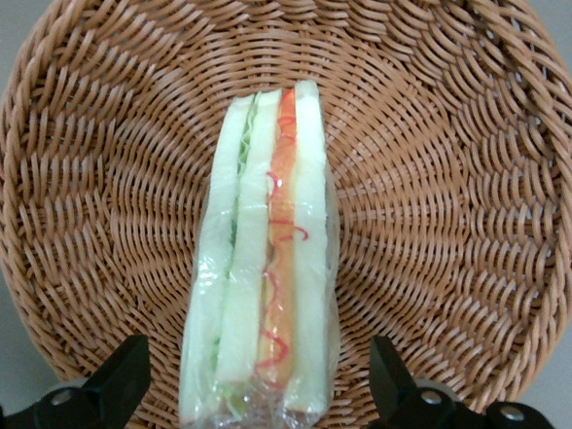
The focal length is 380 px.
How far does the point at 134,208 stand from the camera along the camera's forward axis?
231 mm

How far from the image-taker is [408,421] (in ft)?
0.301

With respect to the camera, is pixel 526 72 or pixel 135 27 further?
pixel 135 27

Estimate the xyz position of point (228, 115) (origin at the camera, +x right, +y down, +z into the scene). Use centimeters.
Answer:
(-2.9, -4.9, 18.7)

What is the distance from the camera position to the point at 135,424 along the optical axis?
214 millimetres

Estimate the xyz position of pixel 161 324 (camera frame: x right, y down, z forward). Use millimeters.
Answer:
(-81, 71, 244)

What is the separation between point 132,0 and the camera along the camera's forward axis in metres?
0.180

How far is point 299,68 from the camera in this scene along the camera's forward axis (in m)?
0.206

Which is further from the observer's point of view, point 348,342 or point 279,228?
point 348,342

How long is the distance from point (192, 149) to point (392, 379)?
162 mm

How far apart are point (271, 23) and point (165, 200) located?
0.116 m

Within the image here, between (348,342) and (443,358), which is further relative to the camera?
(348,342)

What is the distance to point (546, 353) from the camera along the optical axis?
174 millimetres

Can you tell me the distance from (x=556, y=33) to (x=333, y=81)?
123 mm

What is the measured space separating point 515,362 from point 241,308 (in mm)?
139

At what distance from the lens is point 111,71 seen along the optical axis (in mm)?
201

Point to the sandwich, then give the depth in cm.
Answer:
(263,264), 13.5 cm

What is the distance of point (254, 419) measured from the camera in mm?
117

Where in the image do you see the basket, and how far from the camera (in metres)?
(463, 177), 0.210 metres
